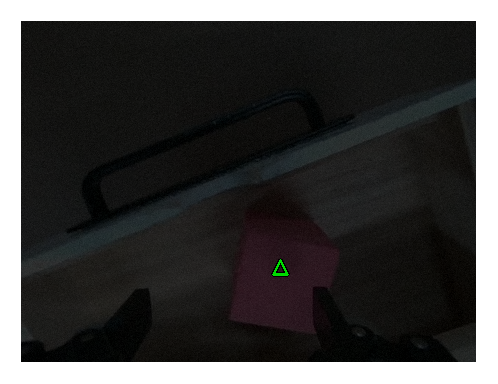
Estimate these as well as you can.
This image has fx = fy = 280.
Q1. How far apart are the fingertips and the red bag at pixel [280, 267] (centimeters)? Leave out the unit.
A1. 3.3

